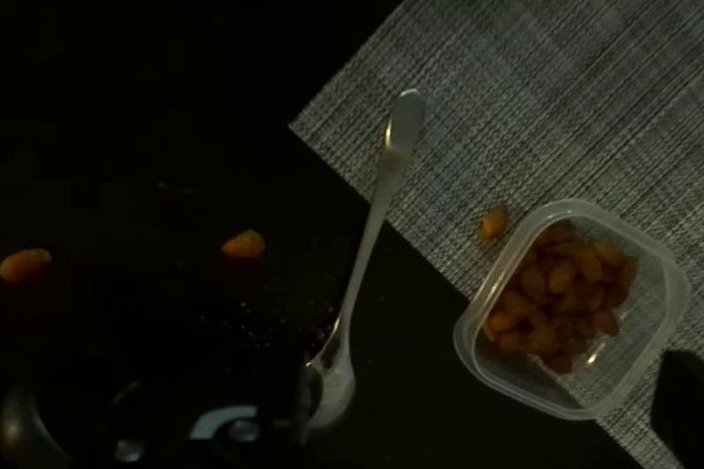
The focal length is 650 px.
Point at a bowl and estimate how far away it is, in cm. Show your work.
Location: (578, 395)
Opposite edges: (520, 401), (628, 225)
Apparent size = √((628 - 520)² + (401 - 225)²) = 206 px
Actual size ≈ 9.6 cm
Distance from the camera = focal length × actual size / apparent size = 650 × 9.6 / 206 = 30.3 cm
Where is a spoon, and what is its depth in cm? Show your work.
Location: (331, 364)
Opposite edges: (318, 427), (404, 90)
Apparent size = √((404 - 318)² + (427 - 90)²) = 348 px
Actual size ≈ 16.2 cm
Distance from the camera = focal length × actual size / apparent size = 650 × 16.2 / 348 = 30.3 cm
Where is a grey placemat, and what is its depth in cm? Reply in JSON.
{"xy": [700, 104], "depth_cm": 28.7}
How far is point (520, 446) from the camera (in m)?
0.344
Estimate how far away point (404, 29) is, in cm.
26.1
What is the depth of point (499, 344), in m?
0.303
